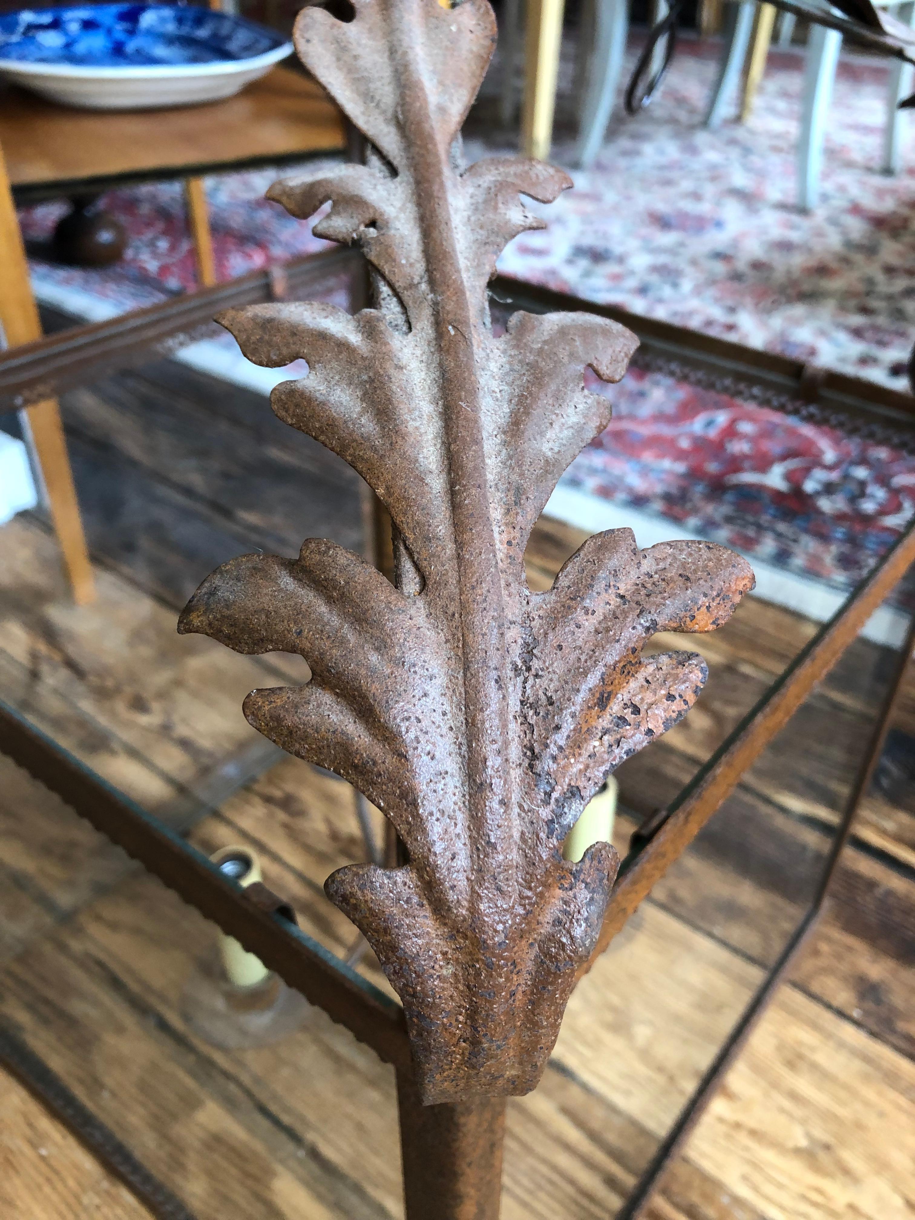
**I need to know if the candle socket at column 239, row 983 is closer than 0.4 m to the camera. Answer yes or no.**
no

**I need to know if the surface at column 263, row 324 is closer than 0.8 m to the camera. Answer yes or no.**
yes

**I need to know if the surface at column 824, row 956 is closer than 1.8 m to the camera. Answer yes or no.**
yes

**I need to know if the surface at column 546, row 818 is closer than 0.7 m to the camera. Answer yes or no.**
yes

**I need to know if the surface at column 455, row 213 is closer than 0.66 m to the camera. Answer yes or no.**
yes

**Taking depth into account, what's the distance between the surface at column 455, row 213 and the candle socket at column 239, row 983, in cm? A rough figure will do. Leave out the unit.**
37

